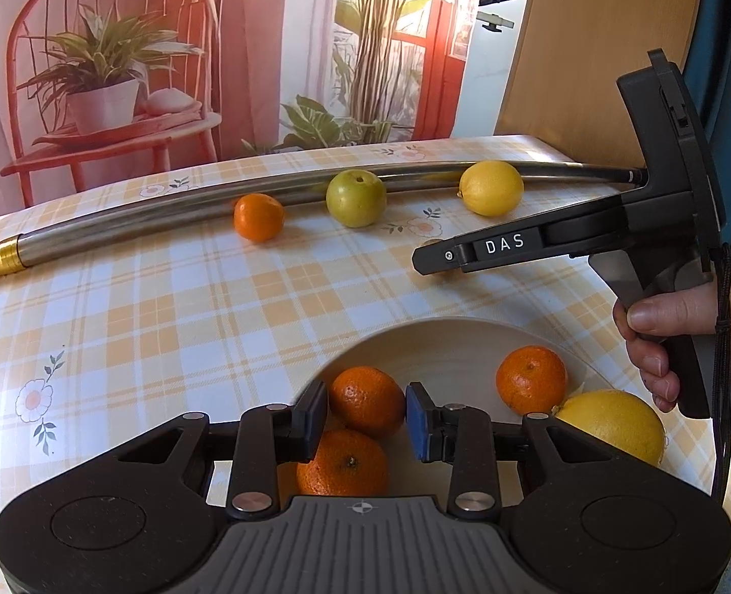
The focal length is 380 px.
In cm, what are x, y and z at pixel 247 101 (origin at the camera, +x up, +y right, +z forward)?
(36.1, -21.5, 60.8)

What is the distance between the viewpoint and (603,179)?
1.558ft

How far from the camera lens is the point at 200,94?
560 mm

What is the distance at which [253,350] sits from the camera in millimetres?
209

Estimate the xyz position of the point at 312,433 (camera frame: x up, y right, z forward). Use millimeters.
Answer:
(-41, -16, 109)

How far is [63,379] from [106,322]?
0.05 m

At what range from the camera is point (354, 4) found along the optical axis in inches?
20.97

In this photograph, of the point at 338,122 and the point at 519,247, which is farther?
the point at 338,122

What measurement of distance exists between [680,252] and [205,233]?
31.0cm

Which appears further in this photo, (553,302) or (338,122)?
(338,122)

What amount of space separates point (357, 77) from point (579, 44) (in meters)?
0.43

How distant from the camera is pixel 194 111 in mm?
574

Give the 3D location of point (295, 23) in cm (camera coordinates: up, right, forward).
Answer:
(47.8, -12.0, 52.8)

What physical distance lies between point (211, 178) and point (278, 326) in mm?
218

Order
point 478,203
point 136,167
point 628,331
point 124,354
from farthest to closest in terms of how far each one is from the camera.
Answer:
point 136,167
point 478,203
point 124,354
point 628,331

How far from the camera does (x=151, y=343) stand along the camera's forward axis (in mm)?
201

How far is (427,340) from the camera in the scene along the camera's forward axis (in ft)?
0.66

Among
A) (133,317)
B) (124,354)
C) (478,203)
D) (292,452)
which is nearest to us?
(292,452)

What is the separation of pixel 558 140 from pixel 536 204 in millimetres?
353

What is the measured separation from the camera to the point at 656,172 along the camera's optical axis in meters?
0.12

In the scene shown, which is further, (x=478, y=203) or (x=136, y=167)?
(x=136, y=167)

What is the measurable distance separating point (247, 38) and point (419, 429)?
2.203 ft

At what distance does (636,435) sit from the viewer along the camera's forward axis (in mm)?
127
